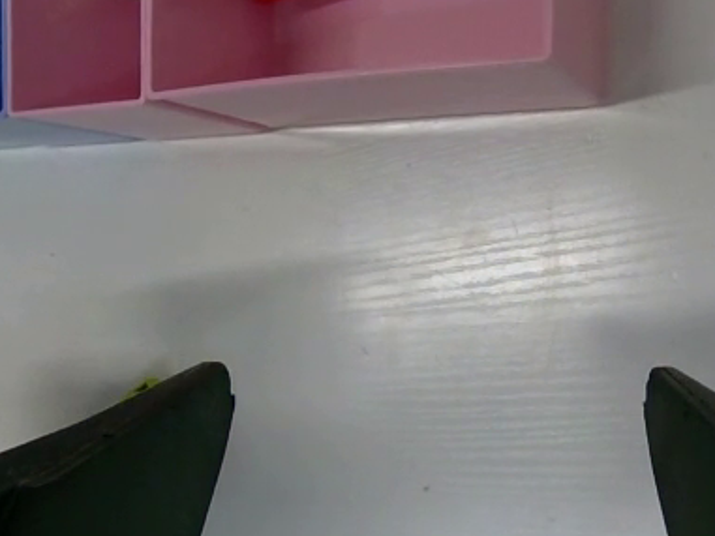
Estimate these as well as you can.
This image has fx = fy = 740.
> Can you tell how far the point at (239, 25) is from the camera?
approximately 0.306 m
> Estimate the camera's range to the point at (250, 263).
approximately 0.344 m
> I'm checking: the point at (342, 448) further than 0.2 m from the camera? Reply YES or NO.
YES
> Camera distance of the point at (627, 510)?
approximately 0.257 m
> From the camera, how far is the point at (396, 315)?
approximately 0.305 m
